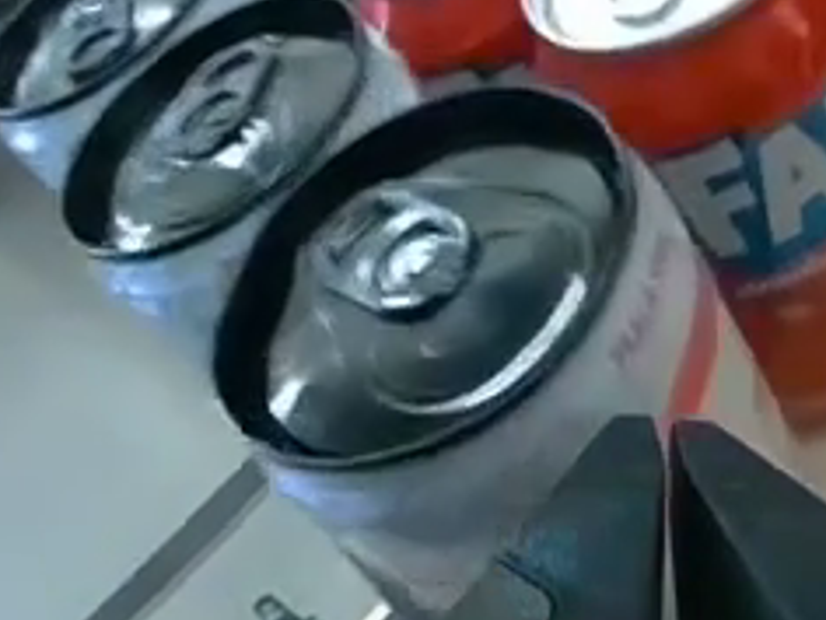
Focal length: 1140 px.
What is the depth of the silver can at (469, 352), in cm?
12.4
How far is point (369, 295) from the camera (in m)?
0.129
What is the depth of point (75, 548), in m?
1.828
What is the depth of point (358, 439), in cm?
11.9
